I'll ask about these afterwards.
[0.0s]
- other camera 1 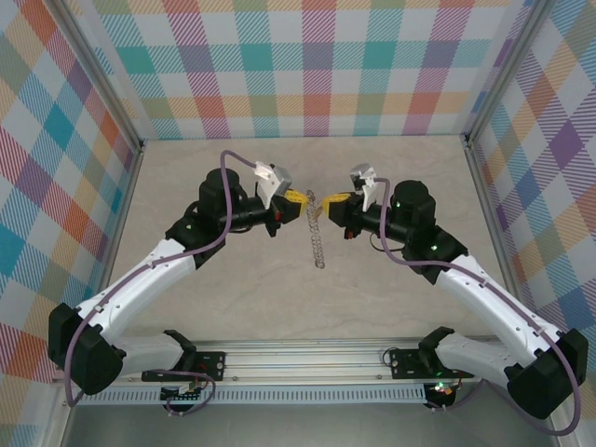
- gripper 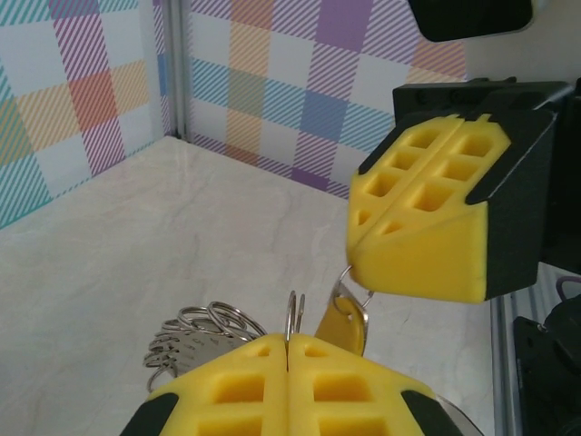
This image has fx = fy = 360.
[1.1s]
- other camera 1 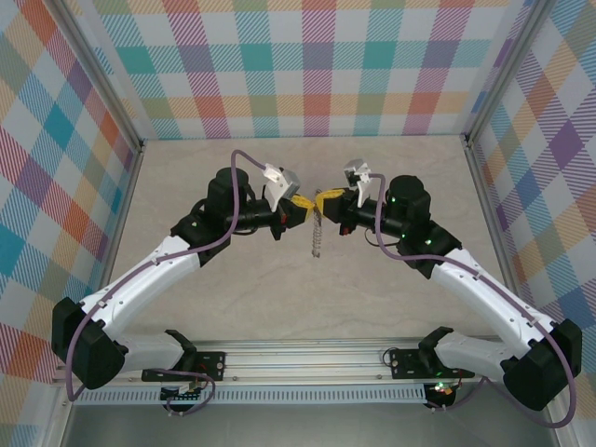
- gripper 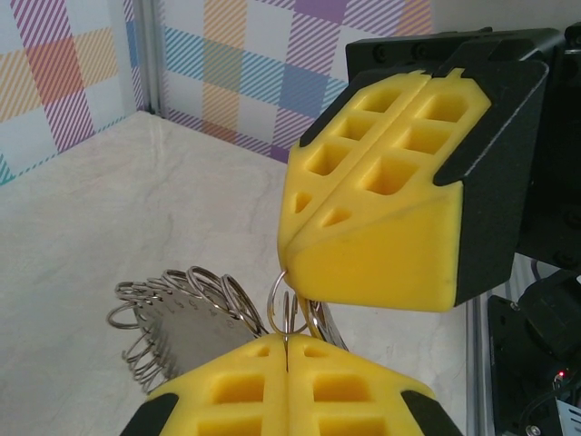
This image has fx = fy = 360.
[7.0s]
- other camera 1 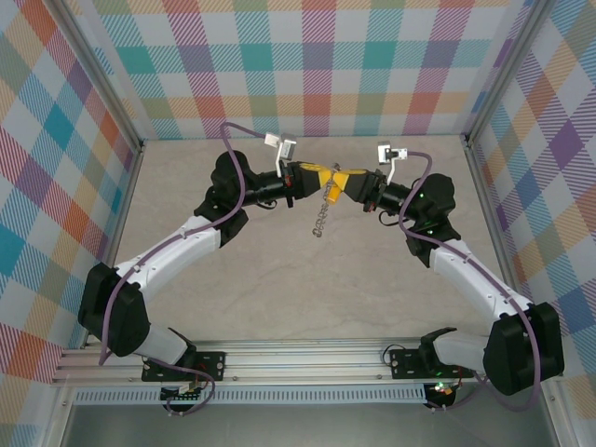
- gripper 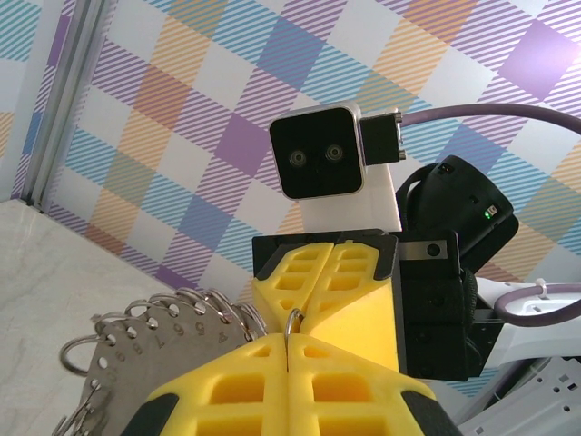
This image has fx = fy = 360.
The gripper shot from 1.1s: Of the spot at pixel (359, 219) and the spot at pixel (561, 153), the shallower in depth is the spot at pixel (359, 219).
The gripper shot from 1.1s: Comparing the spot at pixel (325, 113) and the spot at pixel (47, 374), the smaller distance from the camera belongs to the spot at pixel (325, 113).
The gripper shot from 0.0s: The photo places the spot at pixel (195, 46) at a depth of 744 mm.
